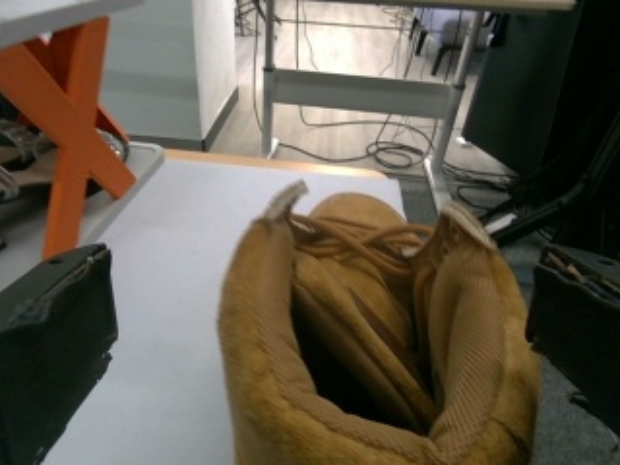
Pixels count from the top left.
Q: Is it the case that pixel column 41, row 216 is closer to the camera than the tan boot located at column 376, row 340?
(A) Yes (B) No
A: B
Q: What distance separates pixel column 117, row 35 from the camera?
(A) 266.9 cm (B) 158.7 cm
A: B
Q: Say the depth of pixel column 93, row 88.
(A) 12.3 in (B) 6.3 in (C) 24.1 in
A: A
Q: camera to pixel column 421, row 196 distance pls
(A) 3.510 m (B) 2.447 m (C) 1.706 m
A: C
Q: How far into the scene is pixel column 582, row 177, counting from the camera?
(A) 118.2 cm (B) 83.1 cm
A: A
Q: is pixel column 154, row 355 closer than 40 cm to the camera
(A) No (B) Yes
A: B
